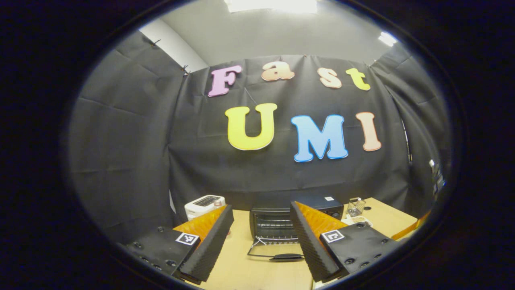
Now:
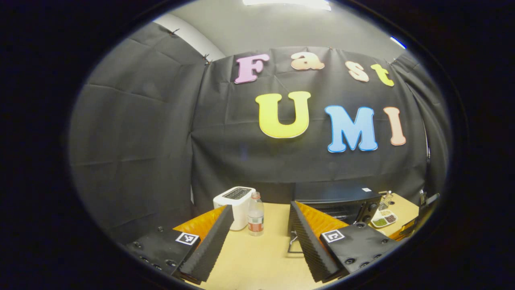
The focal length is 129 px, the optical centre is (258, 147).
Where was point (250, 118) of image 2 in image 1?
[220, 131]
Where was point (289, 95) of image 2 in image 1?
[257, 107]
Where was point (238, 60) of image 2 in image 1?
[213, 72]
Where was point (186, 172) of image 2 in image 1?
[164, 181]
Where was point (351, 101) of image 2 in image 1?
[320, 109]
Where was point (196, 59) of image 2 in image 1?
[175, 71]
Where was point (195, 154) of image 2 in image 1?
[172, 164]
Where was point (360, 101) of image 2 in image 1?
[330, 108]
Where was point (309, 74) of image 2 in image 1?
[278, 84]
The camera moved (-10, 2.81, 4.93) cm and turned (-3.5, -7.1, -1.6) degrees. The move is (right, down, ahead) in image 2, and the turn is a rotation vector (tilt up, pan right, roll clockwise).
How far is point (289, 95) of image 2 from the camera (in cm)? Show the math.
Same point in image 1: (257, 107)
Lens distortion: too large to triangulate
Depth by eye ≈ 74.9 cm
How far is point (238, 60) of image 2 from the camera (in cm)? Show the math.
Same point in image 1: (213, 72)
Lens distortion: too large to triangulate
Depth by eye ≈ 93.0 cm
